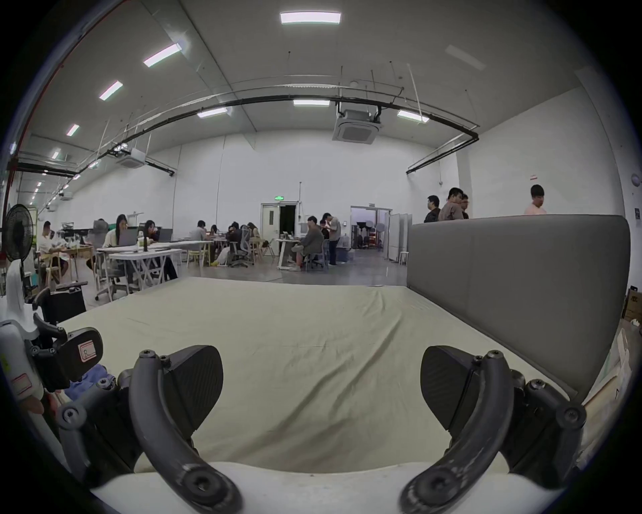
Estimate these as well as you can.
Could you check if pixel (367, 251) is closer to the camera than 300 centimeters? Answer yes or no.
No
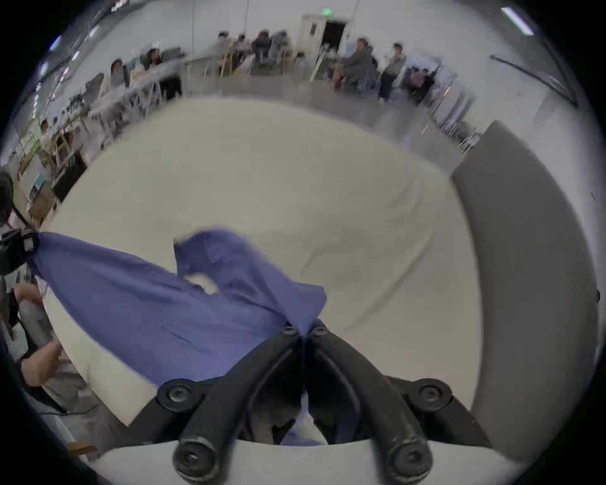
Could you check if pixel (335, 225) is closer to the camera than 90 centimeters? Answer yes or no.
Yes
